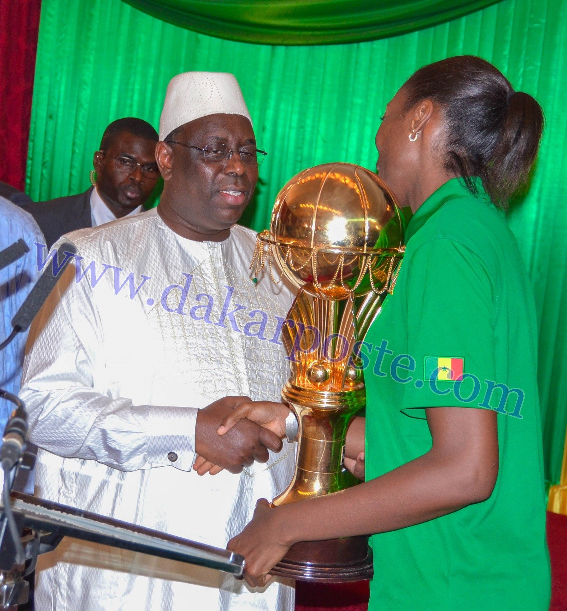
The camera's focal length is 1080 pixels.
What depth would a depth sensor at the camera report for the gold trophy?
1.56 meters.
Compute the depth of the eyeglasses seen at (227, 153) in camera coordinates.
1.90 meters.
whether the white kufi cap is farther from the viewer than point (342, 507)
Yes.
